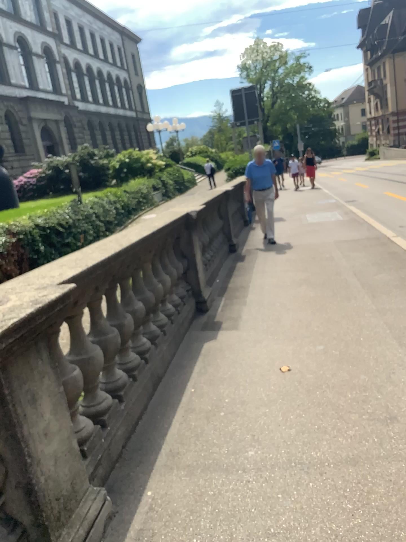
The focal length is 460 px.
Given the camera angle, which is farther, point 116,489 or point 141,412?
point 141,412

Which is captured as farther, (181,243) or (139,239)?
(181,243)

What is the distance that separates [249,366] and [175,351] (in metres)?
0.68

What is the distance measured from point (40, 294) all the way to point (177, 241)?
2639 millimetres

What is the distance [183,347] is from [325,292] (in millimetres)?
1708

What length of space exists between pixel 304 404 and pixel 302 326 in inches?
49.3

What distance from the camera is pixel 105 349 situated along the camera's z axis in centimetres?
256

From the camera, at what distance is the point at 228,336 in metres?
3.87

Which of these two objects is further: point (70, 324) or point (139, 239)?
point (139, 239)

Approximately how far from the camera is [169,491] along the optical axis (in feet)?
6.83

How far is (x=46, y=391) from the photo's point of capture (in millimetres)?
1664

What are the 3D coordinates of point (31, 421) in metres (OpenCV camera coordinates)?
(-0.59, 0.54, 1.57)

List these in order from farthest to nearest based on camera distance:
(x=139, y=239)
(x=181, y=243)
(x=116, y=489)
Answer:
(x=181, y=243) > (x=139, y=239) > (x=116, y=489)

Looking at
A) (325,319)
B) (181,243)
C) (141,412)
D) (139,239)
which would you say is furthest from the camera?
(181,243)

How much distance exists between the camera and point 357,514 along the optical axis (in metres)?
1.84

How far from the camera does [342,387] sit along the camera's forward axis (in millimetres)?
2824

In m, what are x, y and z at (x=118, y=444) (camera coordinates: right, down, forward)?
(-0.44, 0.94, 2.39)

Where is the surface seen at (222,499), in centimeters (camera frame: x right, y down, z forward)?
(9, 103, 200)

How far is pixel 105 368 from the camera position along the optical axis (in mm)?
2588

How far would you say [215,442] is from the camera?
7.92 feet

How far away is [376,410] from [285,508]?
2.96ft

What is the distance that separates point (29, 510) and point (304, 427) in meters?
1.45

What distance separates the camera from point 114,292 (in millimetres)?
2717
